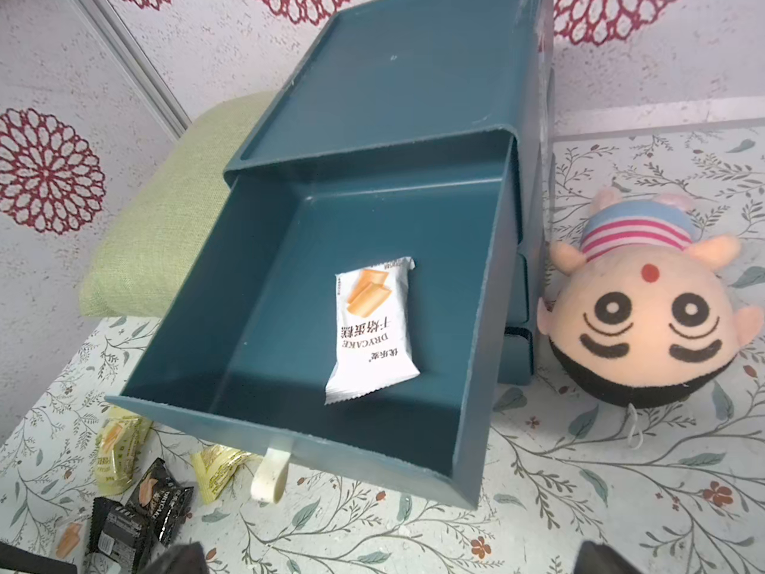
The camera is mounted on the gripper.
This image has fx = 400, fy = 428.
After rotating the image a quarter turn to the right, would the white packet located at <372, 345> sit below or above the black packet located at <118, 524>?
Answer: below
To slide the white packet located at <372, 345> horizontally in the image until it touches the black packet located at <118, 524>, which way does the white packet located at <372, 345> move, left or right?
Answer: left
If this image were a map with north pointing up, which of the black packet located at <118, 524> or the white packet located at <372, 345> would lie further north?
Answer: the white packet
